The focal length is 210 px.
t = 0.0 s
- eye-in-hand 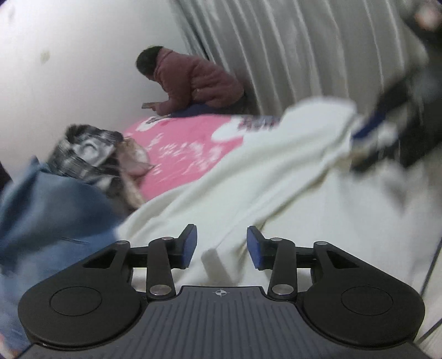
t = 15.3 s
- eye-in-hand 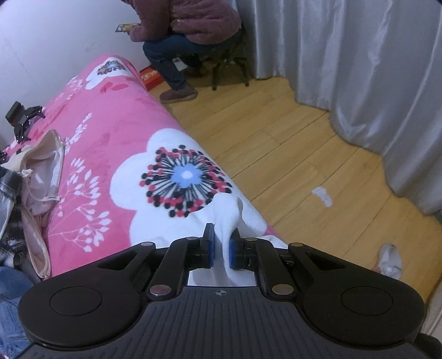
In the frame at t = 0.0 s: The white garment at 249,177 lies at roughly ten inches from the camera.
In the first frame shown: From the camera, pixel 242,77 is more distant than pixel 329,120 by forty-three inches.
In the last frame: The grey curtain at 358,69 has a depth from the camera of twenty-two inches.
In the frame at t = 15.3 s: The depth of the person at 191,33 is thirty inches.
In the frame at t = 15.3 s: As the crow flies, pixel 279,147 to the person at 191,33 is twenty-seven inches.
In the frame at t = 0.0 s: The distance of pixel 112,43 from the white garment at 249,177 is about seventy inches.
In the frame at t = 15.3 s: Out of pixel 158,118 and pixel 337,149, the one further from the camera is pixel 337,149.
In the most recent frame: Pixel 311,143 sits thirty-four inches from the camera.
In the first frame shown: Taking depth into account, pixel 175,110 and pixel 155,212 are forty-four inches apart.
